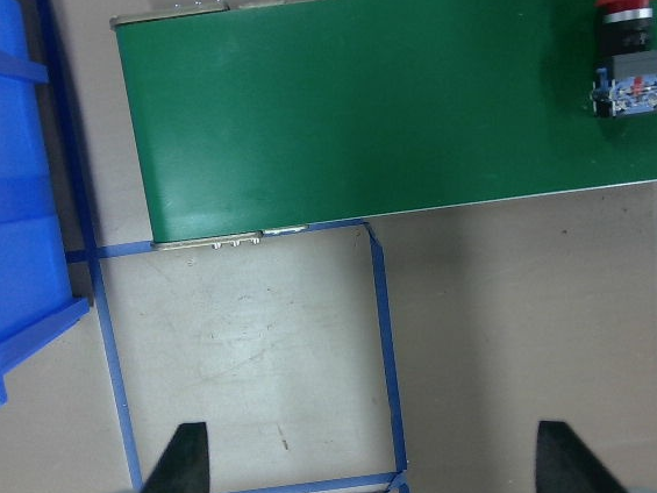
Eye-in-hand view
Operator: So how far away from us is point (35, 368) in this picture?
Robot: 476 mm
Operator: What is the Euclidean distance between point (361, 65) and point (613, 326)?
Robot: 317 mm
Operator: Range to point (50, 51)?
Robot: 432 mm
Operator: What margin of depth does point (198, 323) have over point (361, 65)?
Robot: 101 mm
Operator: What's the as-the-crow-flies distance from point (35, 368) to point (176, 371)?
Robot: 123 mm
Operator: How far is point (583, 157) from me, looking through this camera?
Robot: 378 mm
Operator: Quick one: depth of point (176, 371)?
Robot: 477 mm
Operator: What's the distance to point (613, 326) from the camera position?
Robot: 471 mm
